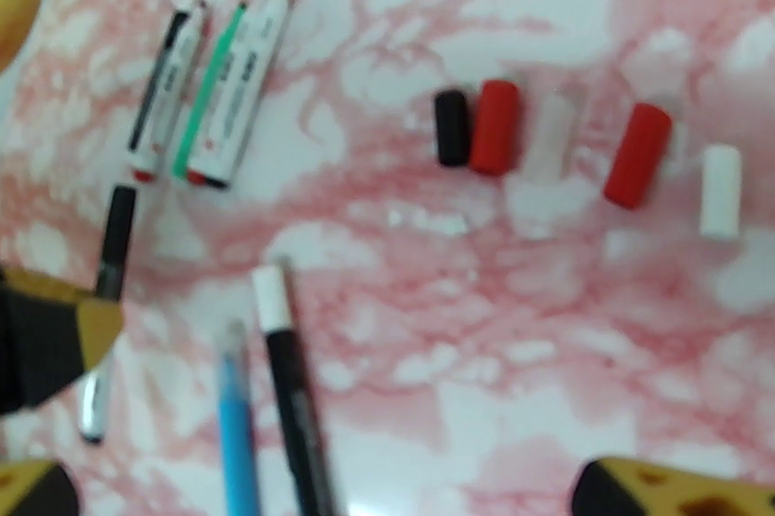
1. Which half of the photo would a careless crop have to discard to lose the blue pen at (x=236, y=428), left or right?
left
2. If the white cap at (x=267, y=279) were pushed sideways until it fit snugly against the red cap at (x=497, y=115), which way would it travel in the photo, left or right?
right
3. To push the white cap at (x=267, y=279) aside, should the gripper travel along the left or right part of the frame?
left
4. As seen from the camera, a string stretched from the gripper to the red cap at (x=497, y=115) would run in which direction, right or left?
right
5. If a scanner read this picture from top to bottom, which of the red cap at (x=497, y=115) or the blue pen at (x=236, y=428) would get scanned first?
the red cap
